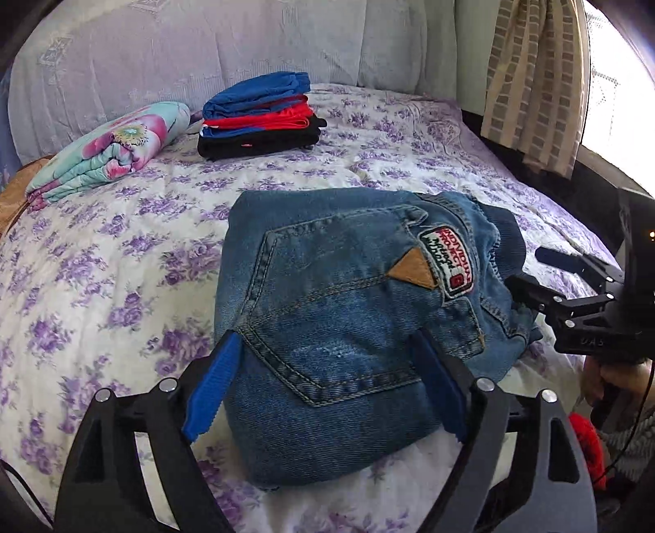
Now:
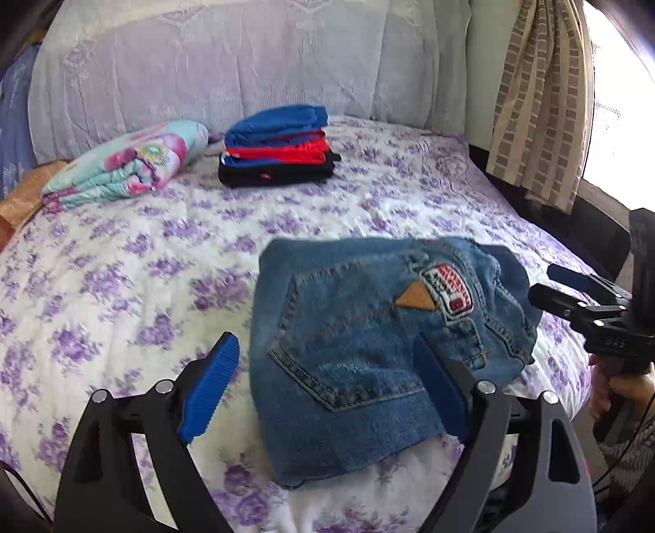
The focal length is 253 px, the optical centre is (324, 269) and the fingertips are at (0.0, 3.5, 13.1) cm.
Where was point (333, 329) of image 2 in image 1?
[311, 300]
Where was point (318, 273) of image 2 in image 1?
[294, 229]
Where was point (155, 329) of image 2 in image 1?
[125, 310]
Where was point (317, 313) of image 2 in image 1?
[292, 278]
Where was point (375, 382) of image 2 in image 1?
[363, 371]
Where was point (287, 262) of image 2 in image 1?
[258, 218]
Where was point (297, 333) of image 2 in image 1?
[268, 305]
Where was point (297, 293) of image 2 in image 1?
[269, 254]
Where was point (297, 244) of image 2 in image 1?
[269, 195]
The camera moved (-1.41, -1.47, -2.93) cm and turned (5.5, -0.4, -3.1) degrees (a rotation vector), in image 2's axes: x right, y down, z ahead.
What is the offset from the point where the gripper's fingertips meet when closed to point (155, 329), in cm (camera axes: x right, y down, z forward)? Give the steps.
In image 1: (125, 310)
Lens distortion: too large to triangulate
Estimated depth ≈ 18.9 cm
Right of the camera ≈ -15.6 cm
Down from the camera ≈ 5.5 cm
From the fingertips = (right, down, depth) - fingertips = (-15.6, 5.5, 18.9) - (0.0, 3.5, 13.1) = (-15.6, 2.0, 5.8) cm
Between the fingers? no
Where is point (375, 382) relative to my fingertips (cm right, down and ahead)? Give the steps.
In image 1: (363, 371)
Lens distortion: too large to triangulate
Estimated depth ≈ 11.7 cm
Right of the camera ≈ 2.5 cm
Down from the camera ≈ 5.7 cm
From the fingertips = (right, down, depth) - fingertips = (2.5, 5.7, 11.7) - (0.0, 3.5, 13.1) = (2.5, 2.2, -1.4) cm
Between the fingers? maybe
